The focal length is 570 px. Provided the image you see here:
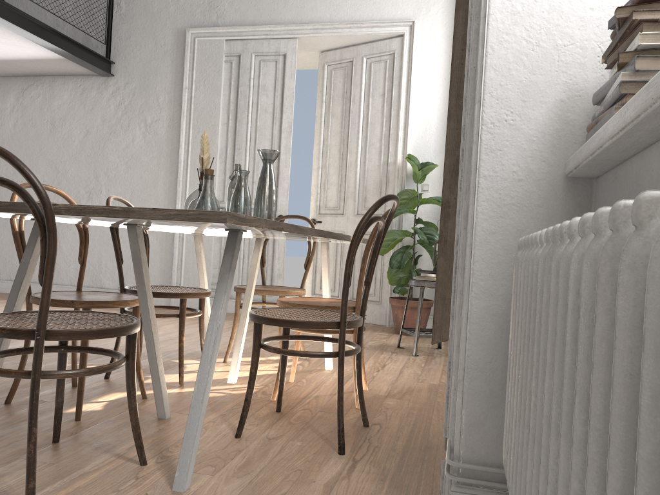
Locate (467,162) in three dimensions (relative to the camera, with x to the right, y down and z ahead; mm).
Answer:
(364, -237, 1511)

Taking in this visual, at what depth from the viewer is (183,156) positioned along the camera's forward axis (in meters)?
6.00

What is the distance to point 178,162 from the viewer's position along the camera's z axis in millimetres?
6029

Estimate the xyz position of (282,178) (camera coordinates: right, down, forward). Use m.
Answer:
(-0.48, -0.75, 5.78)

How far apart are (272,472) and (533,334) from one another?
3.85 feet

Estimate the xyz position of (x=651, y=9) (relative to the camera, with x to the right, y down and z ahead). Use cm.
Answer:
(58, -44, 104)

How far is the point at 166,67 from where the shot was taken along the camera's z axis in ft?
19.9

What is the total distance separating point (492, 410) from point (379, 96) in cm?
469

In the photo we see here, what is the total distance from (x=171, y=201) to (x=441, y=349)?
10.8 ft

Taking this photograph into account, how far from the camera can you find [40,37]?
513cm

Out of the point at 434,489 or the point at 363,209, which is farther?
the point at 363,209

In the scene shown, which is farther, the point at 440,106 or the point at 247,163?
the point at 247,163

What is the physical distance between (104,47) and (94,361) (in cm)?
434

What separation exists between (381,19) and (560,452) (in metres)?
5.55

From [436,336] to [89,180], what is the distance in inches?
210

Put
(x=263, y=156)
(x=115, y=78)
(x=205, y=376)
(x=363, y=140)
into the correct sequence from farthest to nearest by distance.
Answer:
(x=115, y=78), (x=363, y=140), (x=263, y=156), (x=205, y=376)

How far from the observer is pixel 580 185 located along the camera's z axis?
1367mm

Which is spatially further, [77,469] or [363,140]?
[363,140]

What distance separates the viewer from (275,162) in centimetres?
582

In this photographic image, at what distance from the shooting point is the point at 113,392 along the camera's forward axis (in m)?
2.59

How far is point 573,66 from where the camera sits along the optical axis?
4.51 feet

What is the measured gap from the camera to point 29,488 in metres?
1.43

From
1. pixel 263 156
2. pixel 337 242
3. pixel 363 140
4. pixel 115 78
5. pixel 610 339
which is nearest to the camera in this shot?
pixel 610 339
